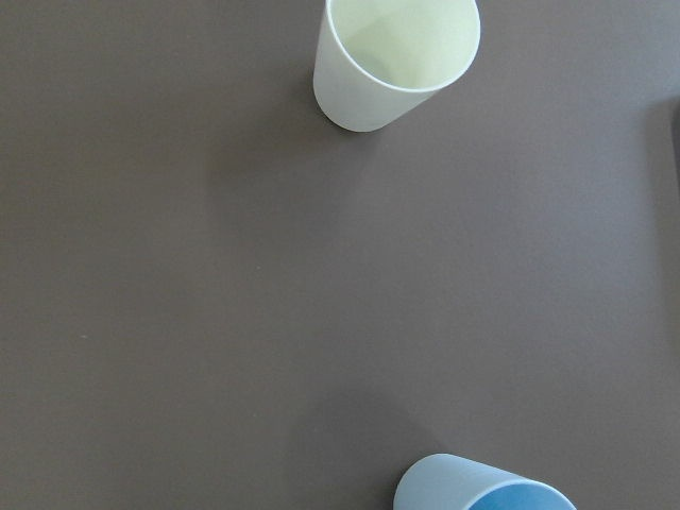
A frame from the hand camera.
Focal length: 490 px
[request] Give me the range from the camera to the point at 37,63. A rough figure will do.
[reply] 27 centimetres.
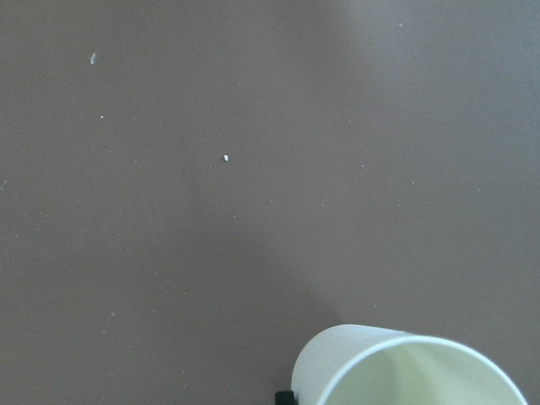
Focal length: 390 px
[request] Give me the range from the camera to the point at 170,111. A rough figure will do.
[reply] 24 centimetres.
